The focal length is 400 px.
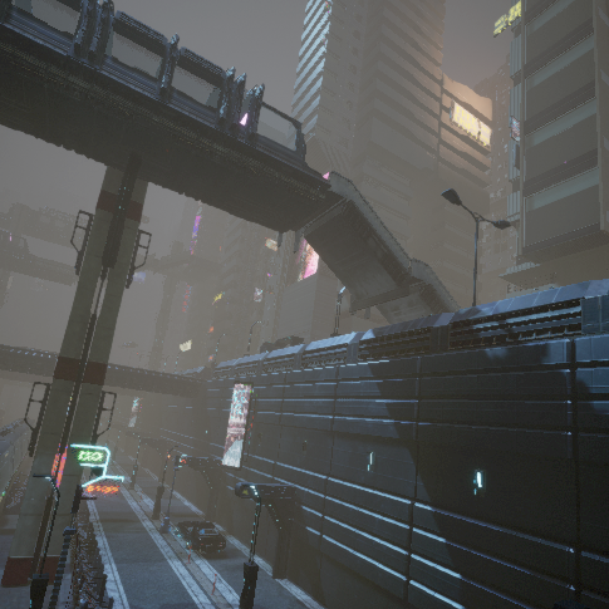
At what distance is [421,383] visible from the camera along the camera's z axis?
1682 centimetres

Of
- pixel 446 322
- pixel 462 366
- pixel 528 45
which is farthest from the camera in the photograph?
pixel 528 45

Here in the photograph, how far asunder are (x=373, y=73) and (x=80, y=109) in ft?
164

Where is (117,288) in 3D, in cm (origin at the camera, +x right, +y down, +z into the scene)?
(-986, -78, 2114)

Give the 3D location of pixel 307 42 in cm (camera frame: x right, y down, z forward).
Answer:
(27, -4002, 6626)

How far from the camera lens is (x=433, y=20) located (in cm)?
6635

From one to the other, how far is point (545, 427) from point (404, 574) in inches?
317

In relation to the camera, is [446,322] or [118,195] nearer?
[446,322]

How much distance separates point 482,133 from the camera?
69.0 metres

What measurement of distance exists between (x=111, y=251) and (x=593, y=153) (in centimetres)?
3384

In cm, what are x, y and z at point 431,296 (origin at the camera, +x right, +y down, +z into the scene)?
(794, -36, 2555)

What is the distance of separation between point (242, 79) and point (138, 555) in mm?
25928

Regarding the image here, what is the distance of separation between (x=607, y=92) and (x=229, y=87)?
30.4 metres

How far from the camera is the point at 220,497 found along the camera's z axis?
3174 centimetres

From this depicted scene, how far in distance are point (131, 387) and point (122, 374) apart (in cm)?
164

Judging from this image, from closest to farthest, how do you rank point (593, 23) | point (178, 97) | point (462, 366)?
point (462, 366), point (178, 97), point (593, 23)

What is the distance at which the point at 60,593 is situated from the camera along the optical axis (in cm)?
1617

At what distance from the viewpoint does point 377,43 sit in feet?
197

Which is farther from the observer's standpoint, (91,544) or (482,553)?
(91,544)

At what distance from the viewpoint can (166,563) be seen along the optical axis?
69.2 feet

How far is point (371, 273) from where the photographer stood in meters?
25.5

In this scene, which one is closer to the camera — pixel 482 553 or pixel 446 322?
pixel 482 553

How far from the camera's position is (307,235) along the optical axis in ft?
87.3
